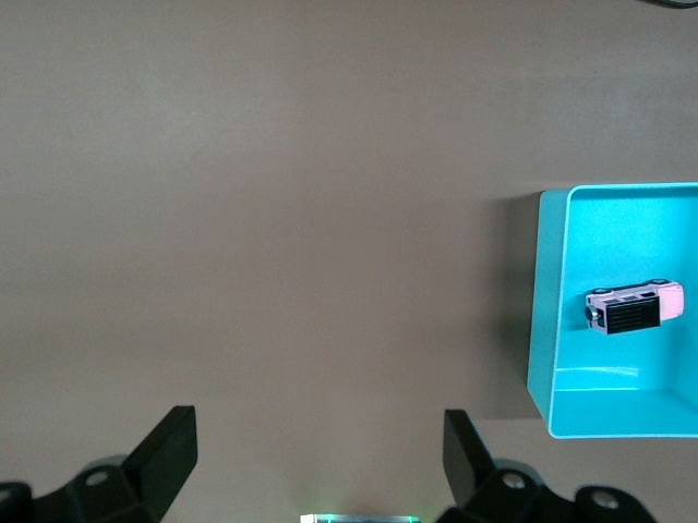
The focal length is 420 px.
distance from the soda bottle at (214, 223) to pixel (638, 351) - Not found
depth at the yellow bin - Not in this picture
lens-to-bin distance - 56.1 cm
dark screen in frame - NO
